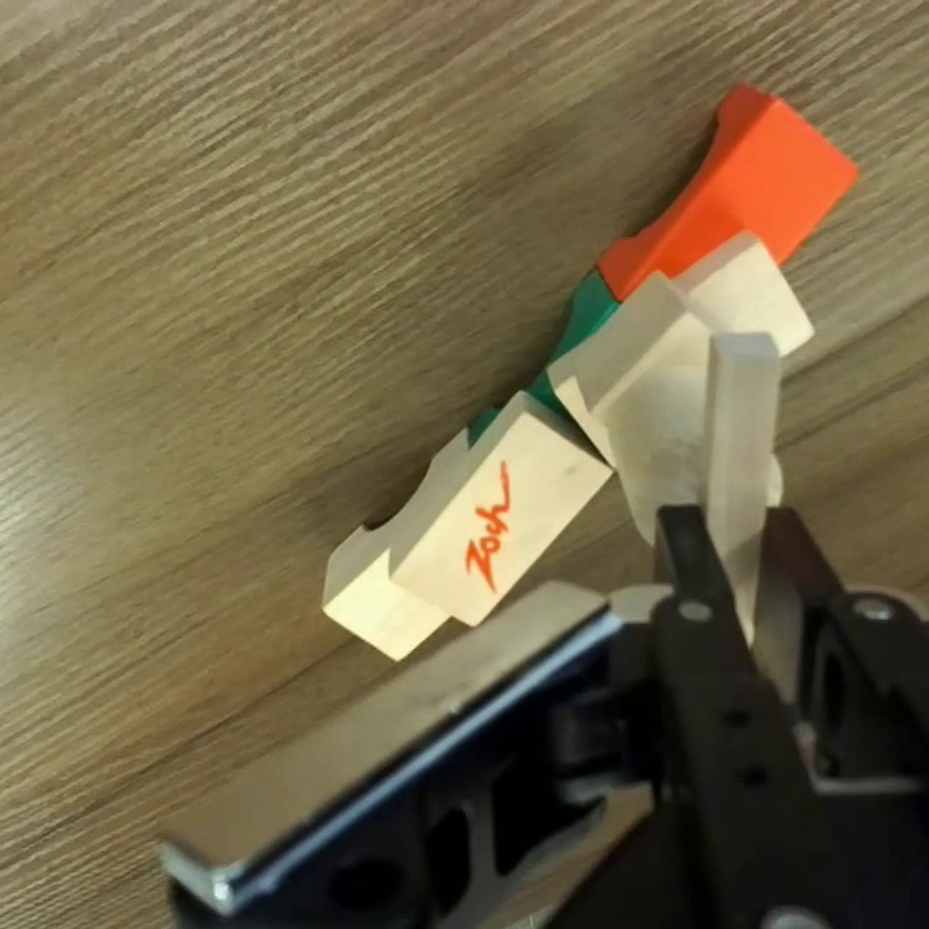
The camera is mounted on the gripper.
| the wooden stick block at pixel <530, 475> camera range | 9.3in |
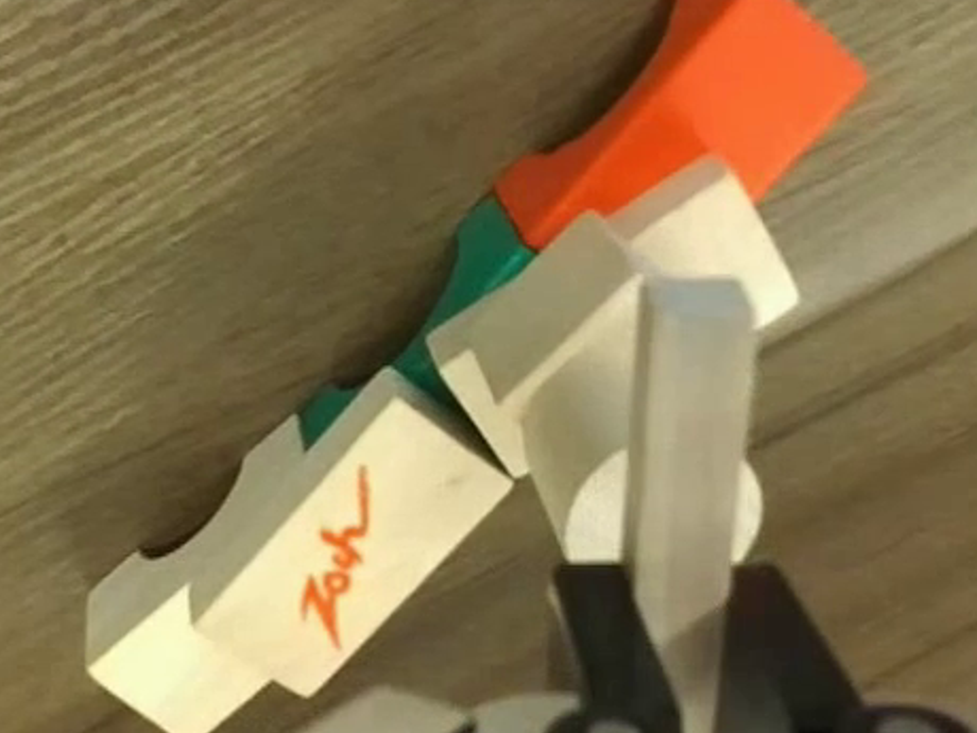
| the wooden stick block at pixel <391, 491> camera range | 11.0in |
